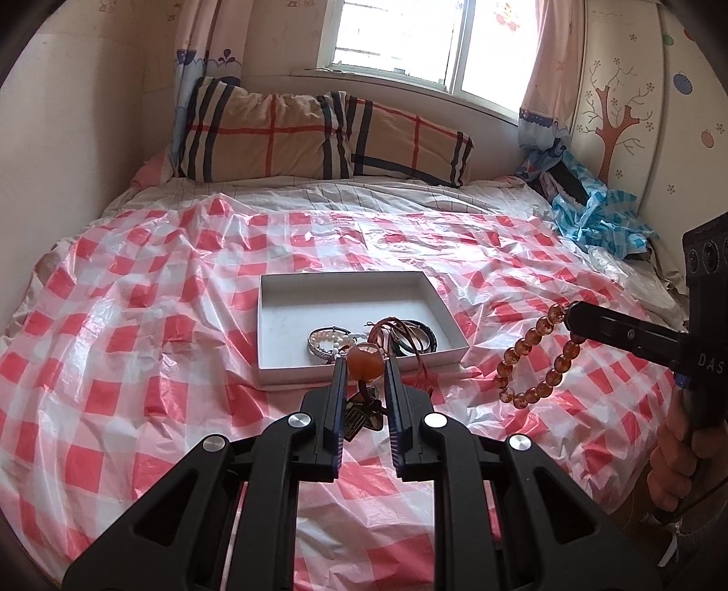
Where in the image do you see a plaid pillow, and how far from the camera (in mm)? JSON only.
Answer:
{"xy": [319, 132], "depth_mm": 851}

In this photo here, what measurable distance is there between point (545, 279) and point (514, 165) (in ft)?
3.44

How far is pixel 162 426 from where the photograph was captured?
0.22 metres

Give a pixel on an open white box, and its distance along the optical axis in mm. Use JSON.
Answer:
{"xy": [269, 318], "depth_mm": 406}

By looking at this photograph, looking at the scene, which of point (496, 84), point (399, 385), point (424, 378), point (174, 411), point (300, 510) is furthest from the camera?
point (496, 84)

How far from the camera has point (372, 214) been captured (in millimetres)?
778

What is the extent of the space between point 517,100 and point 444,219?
3.822 feet

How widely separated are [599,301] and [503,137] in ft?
3.48

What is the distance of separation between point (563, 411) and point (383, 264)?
43.6 cm

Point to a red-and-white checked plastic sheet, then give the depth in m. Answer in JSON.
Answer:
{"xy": [159, 318], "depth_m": 0.339}

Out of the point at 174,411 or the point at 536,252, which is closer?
the point at 174,411

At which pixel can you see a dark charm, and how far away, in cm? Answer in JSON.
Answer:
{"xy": [360, 416], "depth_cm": 12.1}

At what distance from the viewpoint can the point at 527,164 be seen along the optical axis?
1.25m

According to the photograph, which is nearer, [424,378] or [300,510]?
[300,510]

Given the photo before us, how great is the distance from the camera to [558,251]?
0.76 metres

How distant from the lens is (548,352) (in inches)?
15.81

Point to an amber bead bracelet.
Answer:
[523,350]

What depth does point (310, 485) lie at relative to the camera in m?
0.21

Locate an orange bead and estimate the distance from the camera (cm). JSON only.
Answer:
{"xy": [364, 362], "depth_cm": 11.9}

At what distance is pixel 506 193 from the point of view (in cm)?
110.9

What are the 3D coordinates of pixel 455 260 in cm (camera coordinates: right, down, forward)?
(22.1, -8.4, 63.4)

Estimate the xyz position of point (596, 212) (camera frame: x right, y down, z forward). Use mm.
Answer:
(978, -349, 824)

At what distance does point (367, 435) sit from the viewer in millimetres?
286
